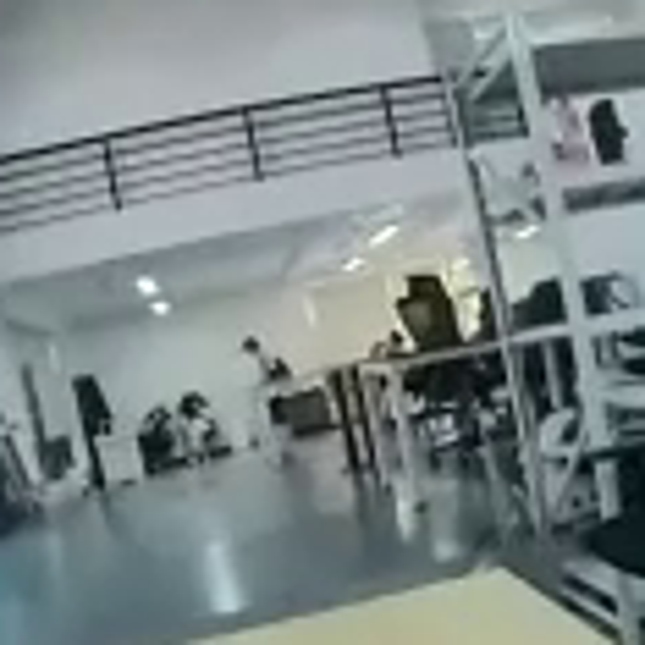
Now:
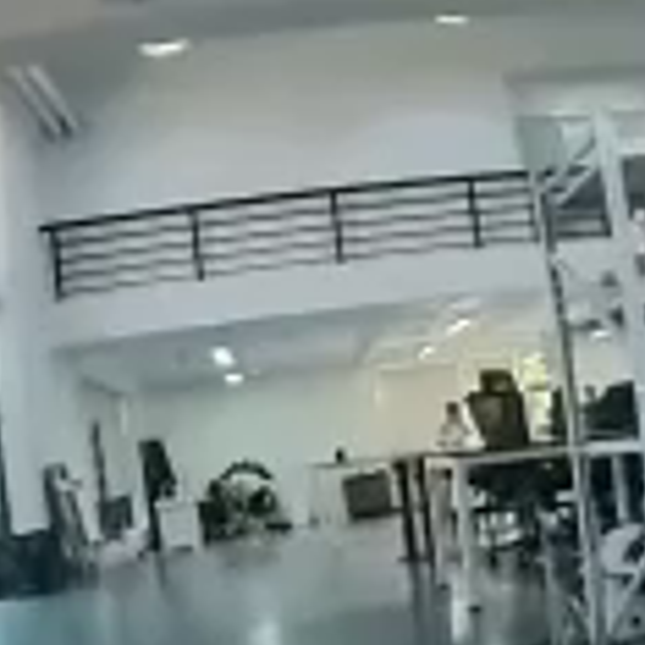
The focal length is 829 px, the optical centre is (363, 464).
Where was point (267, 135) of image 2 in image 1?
[174, 58]
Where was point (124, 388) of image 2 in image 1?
[50, 326]
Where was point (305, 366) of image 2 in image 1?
[232, 288]
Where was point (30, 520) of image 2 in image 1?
out of view
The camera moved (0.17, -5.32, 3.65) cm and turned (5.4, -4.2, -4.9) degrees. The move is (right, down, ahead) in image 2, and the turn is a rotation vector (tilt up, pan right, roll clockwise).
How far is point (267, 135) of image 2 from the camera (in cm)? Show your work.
Match in image 1: (174, 58)
Lens distortion: too large to triangulate
Depth by eye ~ 472.5 cm
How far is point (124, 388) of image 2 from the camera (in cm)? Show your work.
Match in image 1: (50, 326)
Lens distortion: too large to triangulate
Depth by eye ~ 495.6 cm
